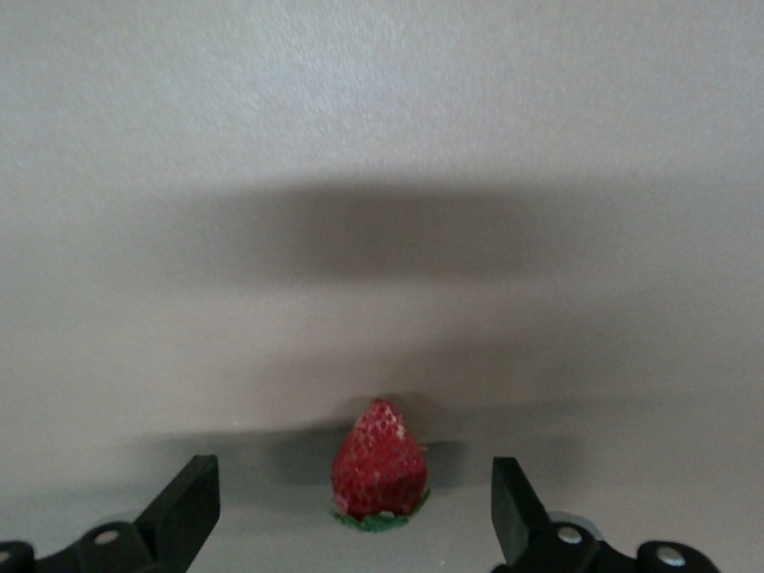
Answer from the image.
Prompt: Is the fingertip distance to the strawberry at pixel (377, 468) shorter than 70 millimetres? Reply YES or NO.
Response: YES

